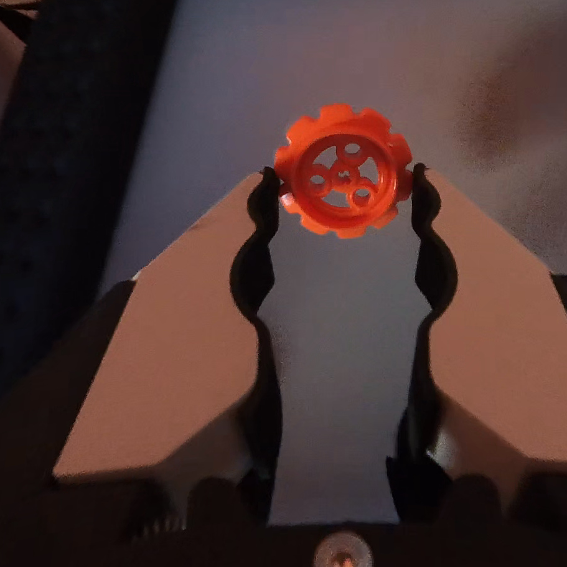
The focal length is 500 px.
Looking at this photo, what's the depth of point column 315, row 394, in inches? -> Close to 7 in.
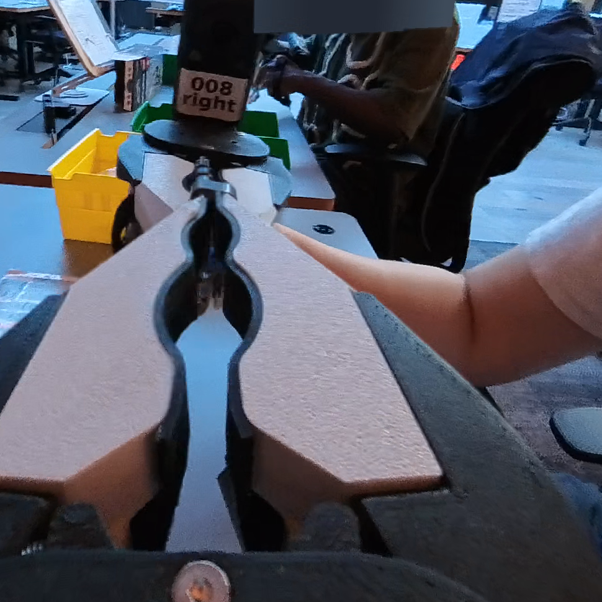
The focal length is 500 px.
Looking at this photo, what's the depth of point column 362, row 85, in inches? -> Close to 47 in.
